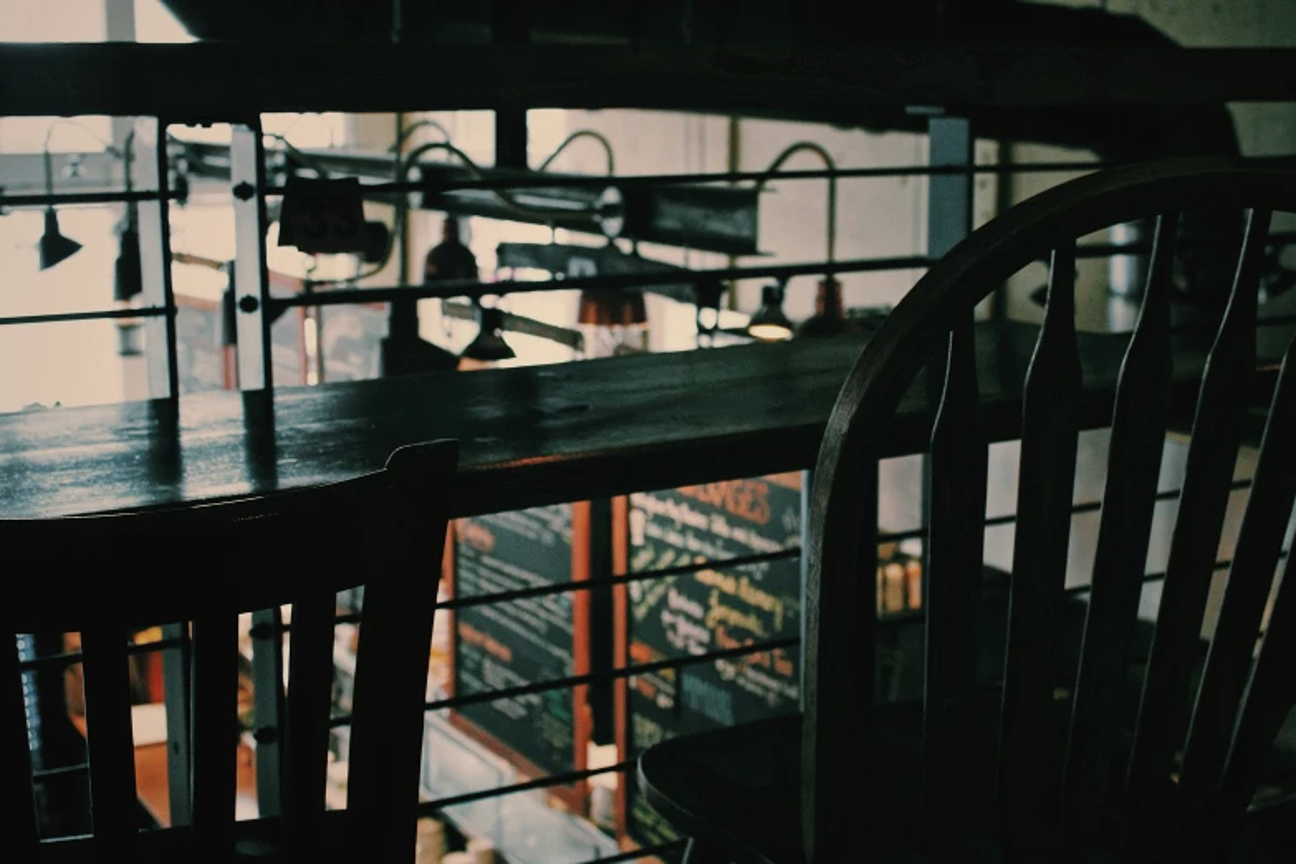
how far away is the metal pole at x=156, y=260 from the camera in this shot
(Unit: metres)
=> 3.36 m
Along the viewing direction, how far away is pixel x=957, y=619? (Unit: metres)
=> 2.68 m
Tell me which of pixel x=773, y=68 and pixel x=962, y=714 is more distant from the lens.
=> pixel x=773, y=68
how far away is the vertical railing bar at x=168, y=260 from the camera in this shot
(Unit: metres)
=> 3.31 m
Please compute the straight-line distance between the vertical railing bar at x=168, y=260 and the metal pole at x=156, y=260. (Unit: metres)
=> 0.06 m
